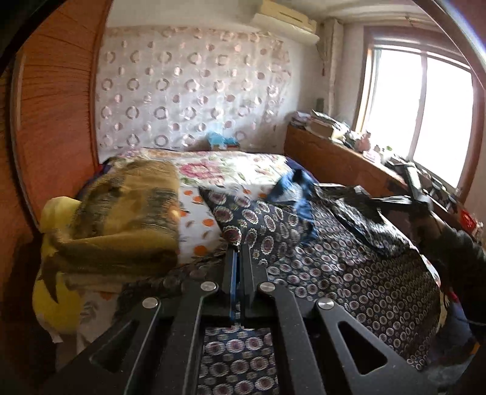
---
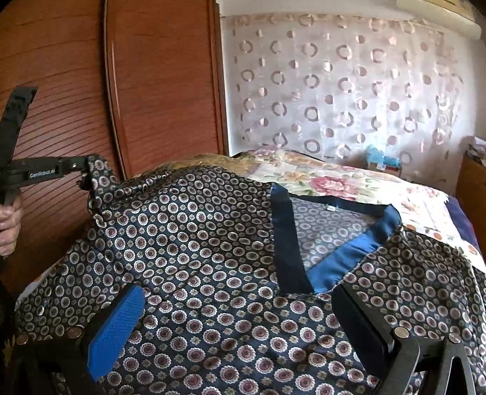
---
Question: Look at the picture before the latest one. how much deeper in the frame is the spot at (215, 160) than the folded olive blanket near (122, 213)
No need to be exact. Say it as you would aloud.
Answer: One hundred five centimetres

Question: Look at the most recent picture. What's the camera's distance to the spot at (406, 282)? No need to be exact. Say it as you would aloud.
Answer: Seventeen centimetres

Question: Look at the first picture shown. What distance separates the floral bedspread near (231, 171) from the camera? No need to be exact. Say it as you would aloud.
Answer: One hundred eighteen centimetres

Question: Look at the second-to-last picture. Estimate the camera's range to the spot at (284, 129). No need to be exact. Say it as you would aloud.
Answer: Two hundred fourteen centimetres

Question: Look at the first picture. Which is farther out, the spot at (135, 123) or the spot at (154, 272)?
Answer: The spot at (135, 123)

